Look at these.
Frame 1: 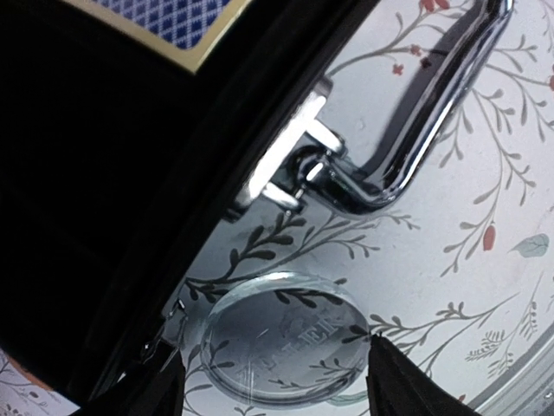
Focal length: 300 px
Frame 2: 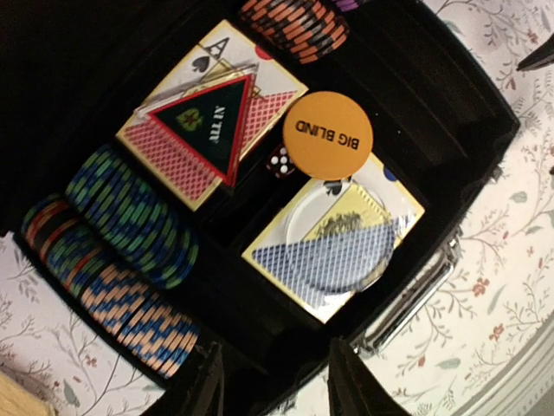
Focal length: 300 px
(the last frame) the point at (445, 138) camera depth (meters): 0.162
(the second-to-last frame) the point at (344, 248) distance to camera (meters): 0.091
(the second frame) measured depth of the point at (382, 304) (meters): 0.150
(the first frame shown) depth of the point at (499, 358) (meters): 0.114
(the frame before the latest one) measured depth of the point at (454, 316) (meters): 0.102
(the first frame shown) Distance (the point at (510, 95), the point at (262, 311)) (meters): 0.118
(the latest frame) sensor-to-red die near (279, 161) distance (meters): 0.158
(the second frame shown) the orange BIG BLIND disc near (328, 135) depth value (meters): 0.150
